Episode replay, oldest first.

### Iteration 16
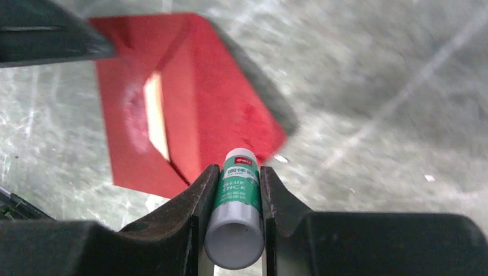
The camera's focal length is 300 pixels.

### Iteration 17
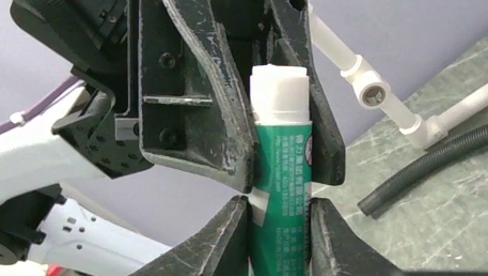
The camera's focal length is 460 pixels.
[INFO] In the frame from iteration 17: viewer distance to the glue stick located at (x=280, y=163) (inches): 5.2
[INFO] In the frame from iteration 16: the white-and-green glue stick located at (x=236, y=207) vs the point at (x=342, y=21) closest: white-and-green glue stick located at (x=236, y=207)
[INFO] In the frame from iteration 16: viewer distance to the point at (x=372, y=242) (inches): 1.2
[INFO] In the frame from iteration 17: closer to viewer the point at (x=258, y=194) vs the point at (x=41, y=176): point at (x=258, y=194)
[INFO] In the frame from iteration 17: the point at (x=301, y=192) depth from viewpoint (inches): 5.3
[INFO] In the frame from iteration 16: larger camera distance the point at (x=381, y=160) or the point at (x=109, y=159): point at (x=109, y=159)
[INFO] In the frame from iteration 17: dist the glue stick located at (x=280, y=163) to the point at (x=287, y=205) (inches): 0.5
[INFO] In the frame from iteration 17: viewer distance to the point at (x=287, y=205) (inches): 5.3
